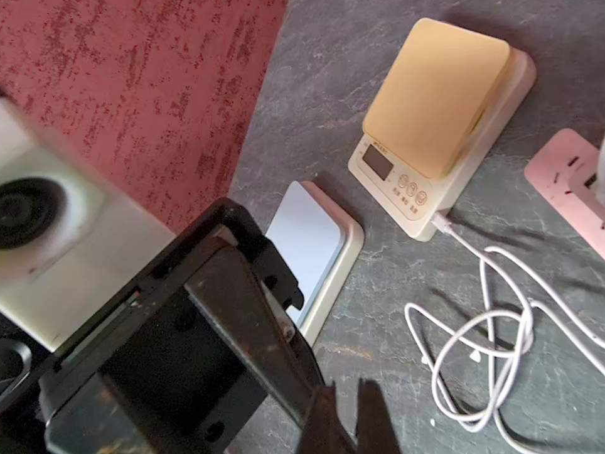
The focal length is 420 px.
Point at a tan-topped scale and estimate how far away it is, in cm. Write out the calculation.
Position in the image: (439, 110)
Opposite edges: (377, 201), (486, 35)
Span in pixels = √((486 − 377)² + (201 − 35)²) = 199 px
Actual span ≈ 17.5 cm
Depth = focal length × actual span / span in pixels = 420 × 17.5 / 199 = 36.9 cm
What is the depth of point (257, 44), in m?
0.789
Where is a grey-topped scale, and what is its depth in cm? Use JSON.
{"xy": [310, 241], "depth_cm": 46.8}
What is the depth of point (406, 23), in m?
0.502
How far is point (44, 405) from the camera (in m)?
0.126
